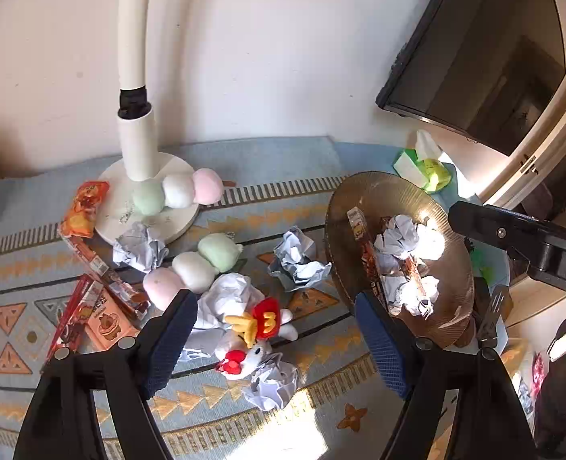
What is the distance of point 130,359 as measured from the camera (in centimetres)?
6.2

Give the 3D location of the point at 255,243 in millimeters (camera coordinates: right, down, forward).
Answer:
(-34, 17, 313)

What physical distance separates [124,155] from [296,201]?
25.0 centimetres

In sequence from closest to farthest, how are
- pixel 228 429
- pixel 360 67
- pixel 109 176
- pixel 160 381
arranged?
1. pixel 160 381
2. pixel 228 429
3. pixel 109 176
4. pixel 360 67

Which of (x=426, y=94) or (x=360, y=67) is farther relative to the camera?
(x=360, y=67)

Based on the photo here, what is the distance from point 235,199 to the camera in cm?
33.9

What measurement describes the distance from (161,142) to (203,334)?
296mm

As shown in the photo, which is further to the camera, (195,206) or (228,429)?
(195,206)

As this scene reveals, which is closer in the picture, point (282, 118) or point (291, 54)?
point (291, 54)

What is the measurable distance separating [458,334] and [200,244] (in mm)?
343

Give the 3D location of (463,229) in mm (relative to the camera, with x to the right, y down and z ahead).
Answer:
(102, 0, 113)

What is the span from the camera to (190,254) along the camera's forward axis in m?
0.253

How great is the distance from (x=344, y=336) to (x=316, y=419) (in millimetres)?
109

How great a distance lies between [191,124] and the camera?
33.5cm

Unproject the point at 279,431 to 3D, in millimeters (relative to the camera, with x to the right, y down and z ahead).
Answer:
(-2, 214, 198)

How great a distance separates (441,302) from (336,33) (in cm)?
43.1

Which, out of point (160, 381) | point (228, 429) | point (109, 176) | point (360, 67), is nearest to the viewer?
point (160, 381)

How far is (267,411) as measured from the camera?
0.685 ft

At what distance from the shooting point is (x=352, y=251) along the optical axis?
35.3 centimetres

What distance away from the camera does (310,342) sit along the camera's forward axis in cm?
26.4

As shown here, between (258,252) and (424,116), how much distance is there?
0.349 metres

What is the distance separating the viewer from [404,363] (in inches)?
2.62

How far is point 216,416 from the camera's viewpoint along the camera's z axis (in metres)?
0.192
